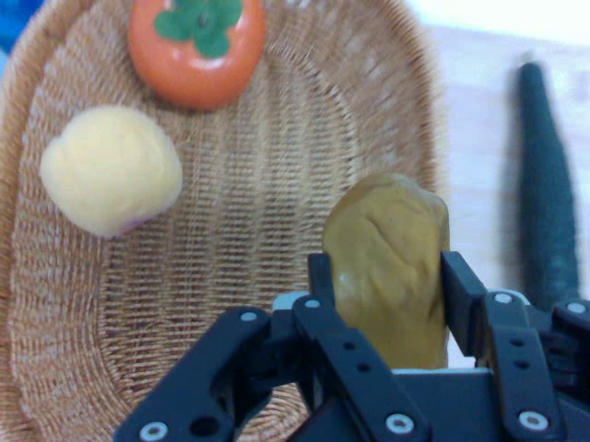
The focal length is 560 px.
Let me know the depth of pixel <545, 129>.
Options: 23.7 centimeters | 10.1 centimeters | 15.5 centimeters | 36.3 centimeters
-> 36.3 centimeters
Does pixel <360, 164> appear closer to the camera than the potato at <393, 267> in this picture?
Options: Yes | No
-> No
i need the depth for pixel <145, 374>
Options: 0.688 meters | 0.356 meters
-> 0.356 meters
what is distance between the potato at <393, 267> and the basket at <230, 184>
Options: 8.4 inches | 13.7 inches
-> 8.4 inches
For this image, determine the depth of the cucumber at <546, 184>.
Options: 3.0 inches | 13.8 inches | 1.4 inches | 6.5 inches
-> 13.8 inches
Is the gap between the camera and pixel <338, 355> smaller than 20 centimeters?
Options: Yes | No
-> Yes
